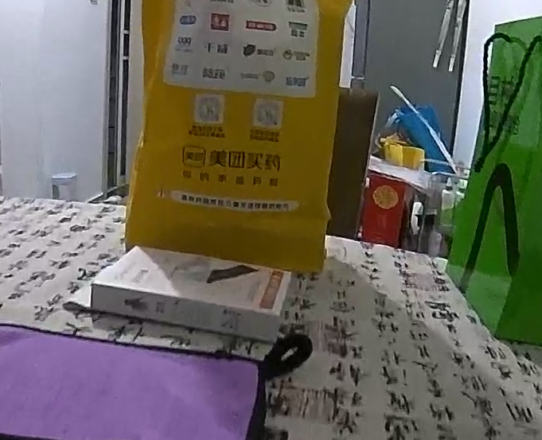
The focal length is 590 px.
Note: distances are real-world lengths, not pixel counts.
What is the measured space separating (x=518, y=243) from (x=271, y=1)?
26.6 cm

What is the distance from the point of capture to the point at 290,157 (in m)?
0.50

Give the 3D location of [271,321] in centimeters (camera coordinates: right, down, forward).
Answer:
(0.0, 6.6, 38.5)

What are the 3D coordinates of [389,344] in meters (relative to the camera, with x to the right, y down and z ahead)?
(0.087, 0.085, 0.417)

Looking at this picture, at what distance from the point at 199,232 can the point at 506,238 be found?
0.26m

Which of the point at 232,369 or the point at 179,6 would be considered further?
the point at 179,6

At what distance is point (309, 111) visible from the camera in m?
0.49

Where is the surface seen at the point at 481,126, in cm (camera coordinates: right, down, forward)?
(21.6, -10.3, 57.9)

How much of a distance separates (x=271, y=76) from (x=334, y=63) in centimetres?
6.2

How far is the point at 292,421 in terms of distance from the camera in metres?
0.30

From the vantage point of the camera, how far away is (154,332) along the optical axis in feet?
1.26

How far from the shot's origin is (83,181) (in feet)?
11.07

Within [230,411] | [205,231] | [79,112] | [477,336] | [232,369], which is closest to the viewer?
[230,411]

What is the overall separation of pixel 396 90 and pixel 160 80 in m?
2.58

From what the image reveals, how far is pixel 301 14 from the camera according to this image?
18.23 inches

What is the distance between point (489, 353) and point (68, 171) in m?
3.05

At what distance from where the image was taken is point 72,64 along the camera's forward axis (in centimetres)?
305.2

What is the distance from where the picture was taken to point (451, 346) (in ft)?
1.40

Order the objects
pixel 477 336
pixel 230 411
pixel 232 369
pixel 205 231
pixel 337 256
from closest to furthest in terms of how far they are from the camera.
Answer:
pixel 230 411
pixel 232 369
pixel 477 336
pixel 205 231
pixel 337 256

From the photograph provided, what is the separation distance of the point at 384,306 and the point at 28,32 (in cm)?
268.4

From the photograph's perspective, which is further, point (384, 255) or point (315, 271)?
point (384, 255)

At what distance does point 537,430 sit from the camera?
32.8 cm
